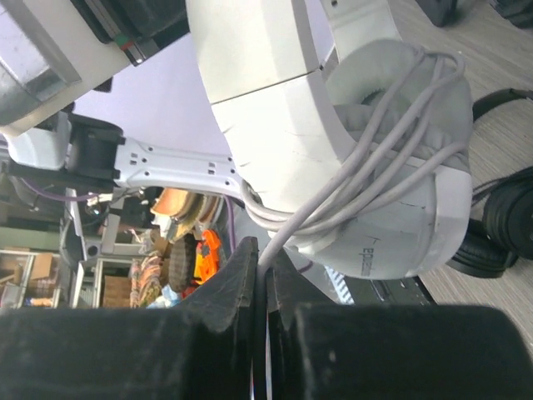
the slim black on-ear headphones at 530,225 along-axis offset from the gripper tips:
0.090 metres
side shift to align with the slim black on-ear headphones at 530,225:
0.217 metres right
